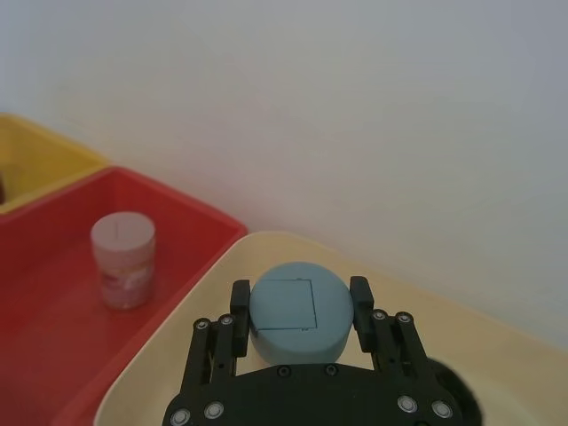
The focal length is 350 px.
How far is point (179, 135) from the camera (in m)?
0.428
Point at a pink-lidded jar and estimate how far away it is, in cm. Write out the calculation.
Location: (122, 237)
Endpoints: (120, 212), (133, 307)
Span in pixels = √((133 − 120)² + (307 − 212)²) = 96 px
Real span ≈ 9.2 cm
Depth = focal length × real span ÷ span in pixels = 350 × 9.2 ÷ 96 = 33.5 cm
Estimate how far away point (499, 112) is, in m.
0.281
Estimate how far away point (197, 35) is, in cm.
35.8
